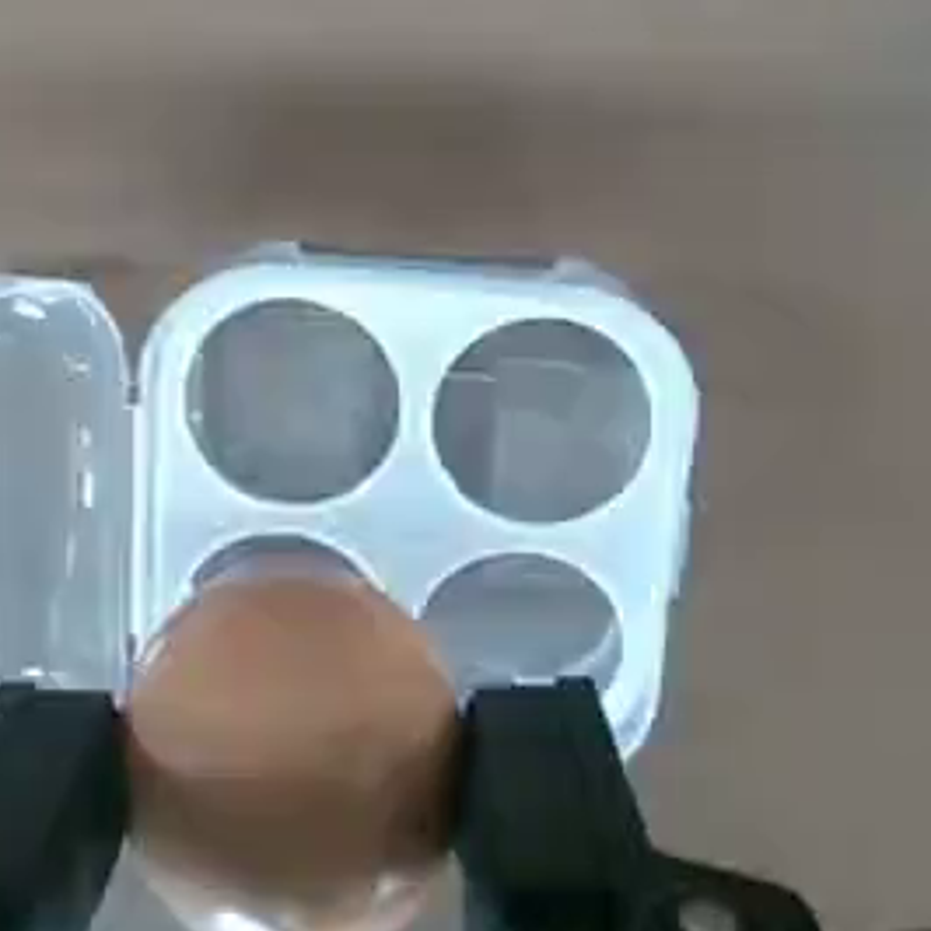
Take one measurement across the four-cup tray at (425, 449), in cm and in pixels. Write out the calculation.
Physical span ≈ 10.5 cm
Edge pixels: (135, 429), (687, 524)
Span in the image = √((687 - 135)² + (524 - 429)²) = 560 px
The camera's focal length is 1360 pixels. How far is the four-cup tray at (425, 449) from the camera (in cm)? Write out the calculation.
Depth = focal length × physical span / span in the image = 1360 × 10.5 / 560 = 25.5 cm
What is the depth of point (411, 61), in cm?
26.7
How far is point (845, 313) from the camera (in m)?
0.276
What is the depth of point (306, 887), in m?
0.124
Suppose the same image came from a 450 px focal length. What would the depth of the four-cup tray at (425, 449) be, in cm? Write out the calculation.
Depth = focal length × physical span / span in the image = 450 × 10.5 / 560 = 8.4 cm
